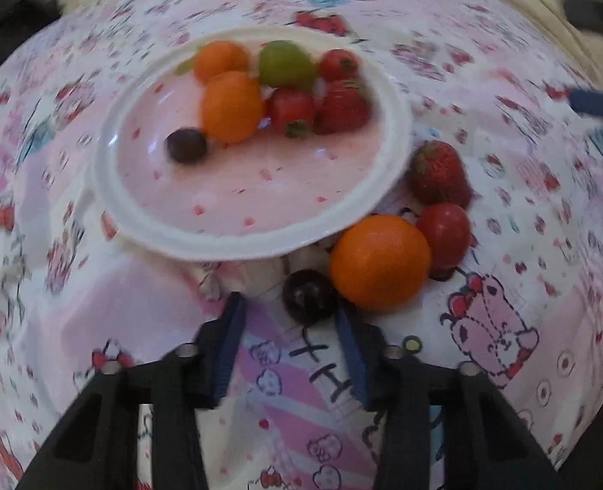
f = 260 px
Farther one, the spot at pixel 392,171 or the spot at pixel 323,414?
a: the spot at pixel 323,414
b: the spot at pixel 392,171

b

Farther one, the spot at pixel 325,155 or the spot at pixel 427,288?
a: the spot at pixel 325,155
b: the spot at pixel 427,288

a

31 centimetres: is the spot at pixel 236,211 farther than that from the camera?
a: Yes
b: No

b

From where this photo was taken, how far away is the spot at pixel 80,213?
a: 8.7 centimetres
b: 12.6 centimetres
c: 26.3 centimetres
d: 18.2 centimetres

b

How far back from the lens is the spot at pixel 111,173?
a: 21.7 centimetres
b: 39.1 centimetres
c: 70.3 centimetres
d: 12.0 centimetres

d

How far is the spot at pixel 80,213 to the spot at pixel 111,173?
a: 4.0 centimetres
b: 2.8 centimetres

a

